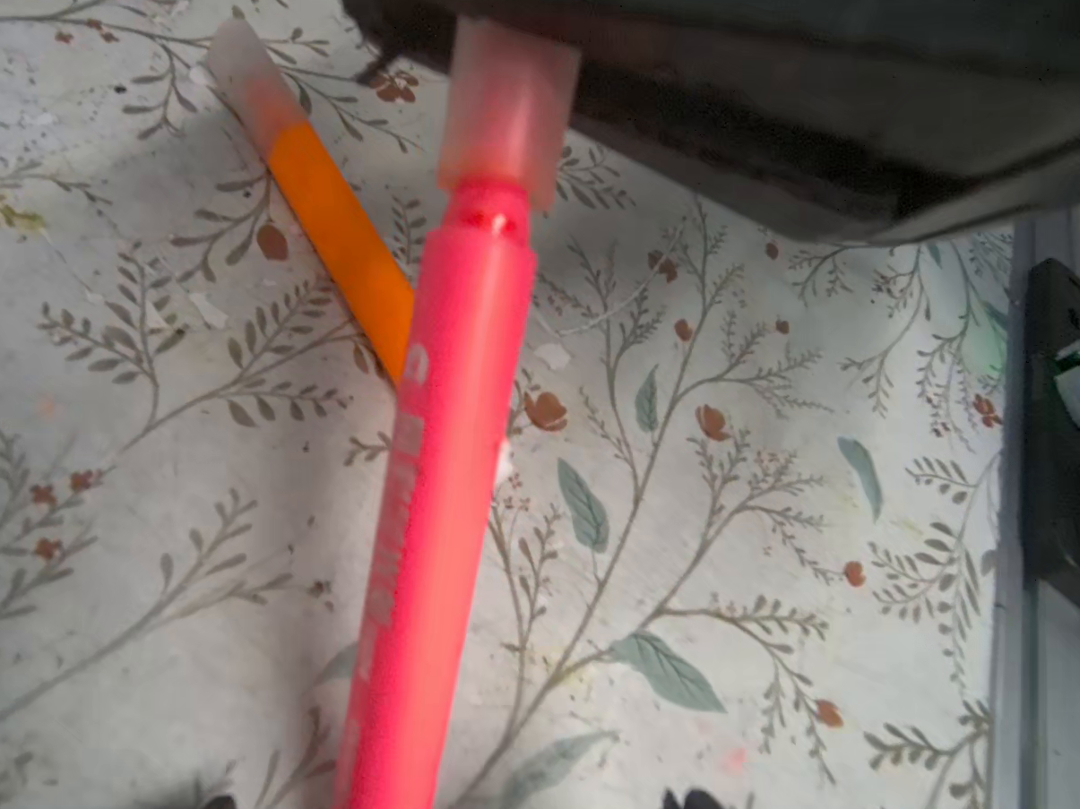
Measured in 3D, the distance from the pink pen at [434, 521] to the pale pen cap at [512, 103] is 4.6 cm.
The estimated width of the pale pen cap at [512, 103] is 1.4 cm.
Depth comparison of the pink pen at [434, 521] and the capped orange pen at [331, 224]: the farther is the capped orange pen.
